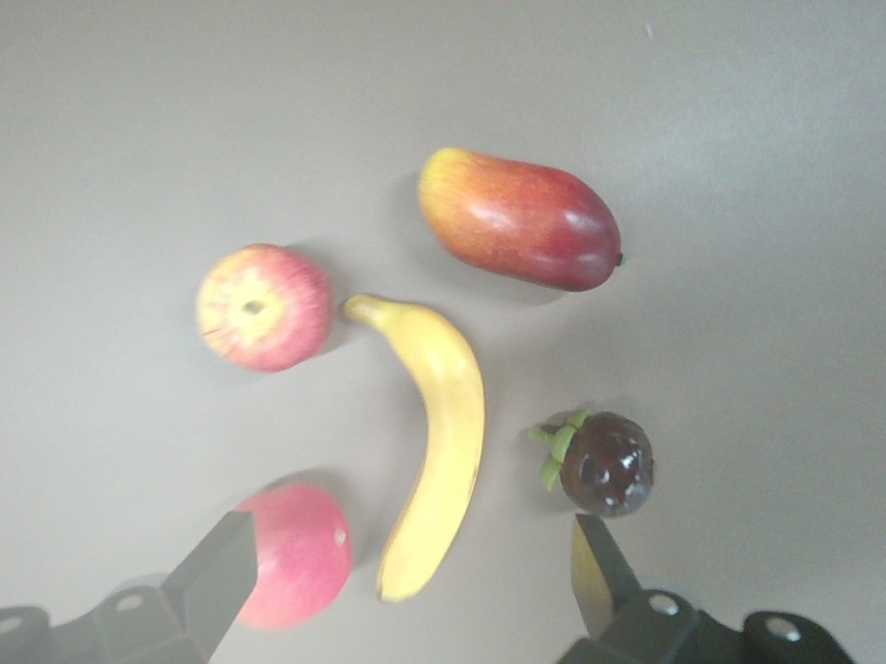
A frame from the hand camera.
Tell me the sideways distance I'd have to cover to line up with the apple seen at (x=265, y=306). Left 84 millimetres.
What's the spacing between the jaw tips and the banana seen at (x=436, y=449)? About 151 millimetres.
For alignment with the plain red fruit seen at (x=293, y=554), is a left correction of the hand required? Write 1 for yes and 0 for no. 1
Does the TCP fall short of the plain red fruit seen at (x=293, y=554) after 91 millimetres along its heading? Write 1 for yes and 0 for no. 1
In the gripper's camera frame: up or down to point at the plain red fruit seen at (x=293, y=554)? Down.
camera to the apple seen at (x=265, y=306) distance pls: About 275 millimetres.
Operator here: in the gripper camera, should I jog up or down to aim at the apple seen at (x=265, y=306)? Up.
